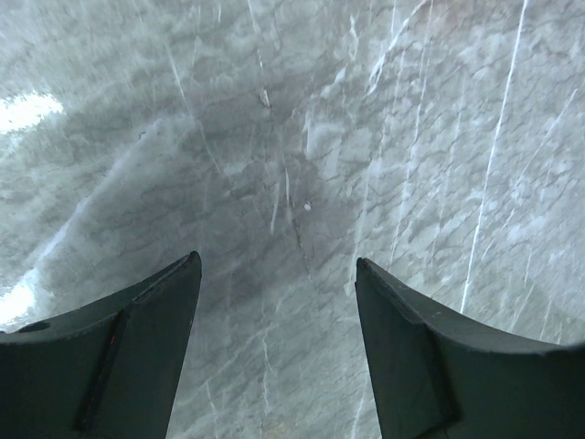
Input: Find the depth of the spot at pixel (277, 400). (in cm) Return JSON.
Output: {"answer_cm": 19.7}
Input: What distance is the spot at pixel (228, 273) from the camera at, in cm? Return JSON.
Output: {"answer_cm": 16.8}
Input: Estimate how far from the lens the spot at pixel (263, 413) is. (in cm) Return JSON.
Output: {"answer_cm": 19.5}
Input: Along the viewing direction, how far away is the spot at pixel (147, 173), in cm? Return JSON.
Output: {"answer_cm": 14.3}
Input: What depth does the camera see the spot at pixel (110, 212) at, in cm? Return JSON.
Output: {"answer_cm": 13.9}
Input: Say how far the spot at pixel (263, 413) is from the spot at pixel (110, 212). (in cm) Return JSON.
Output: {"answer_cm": 13.4}
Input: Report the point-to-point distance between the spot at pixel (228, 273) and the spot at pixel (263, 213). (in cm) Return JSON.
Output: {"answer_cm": 3.3}
